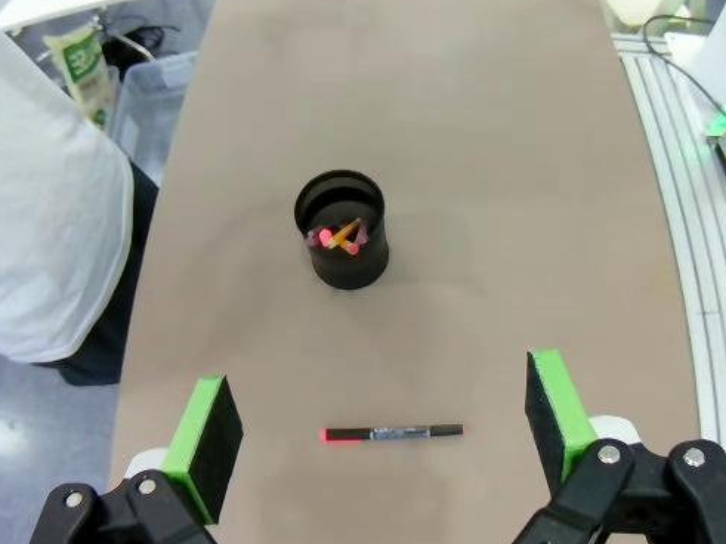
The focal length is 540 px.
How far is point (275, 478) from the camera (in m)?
0.467
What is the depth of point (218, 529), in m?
0.446
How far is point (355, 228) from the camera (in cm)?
47.4
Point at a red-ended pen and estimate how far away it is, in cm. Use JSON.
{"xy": [420, 430], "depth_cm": 47.2}
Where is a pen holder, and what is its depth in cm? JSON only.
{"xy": [337, 197], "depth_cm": 51.9}
